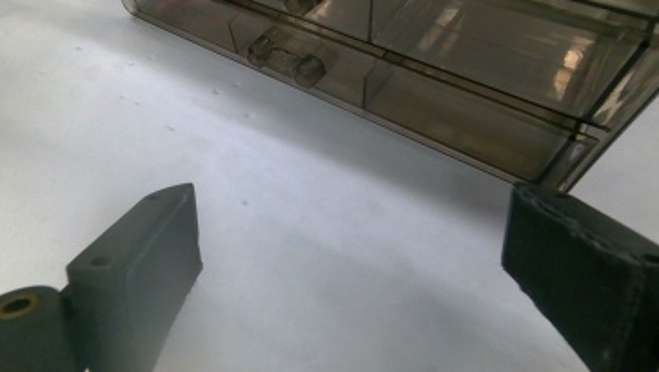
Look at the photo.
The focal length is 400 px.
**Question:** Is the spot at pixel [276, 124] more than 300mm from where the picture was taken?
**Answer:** No.

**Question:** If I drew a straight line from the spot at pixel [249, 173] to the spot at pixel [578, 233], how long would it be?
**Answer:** About 11.4cm.

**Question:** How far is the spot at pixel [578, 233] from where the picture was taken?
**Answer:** About 7.5cm.

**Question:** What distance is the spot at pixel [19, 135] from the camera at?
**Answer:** About 17.4cm.

